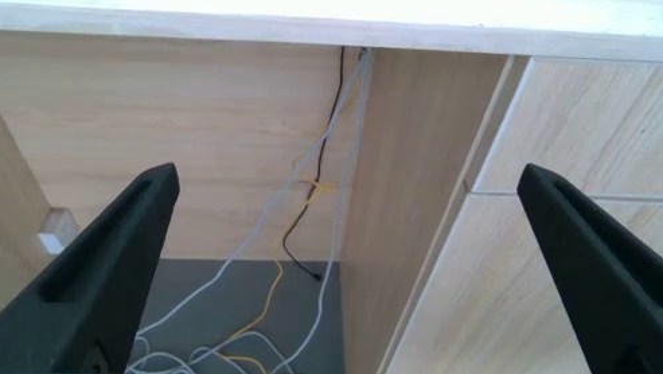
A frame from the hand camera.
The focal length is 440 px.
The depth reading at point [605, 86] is 13 inches.
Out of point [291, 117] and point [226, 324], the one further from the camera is point [226, 324].
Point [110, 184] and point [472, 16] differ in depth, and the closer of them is point [472, 16].
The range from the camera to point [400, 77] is 24 inches.
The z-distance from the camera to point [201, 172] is 39 inches.
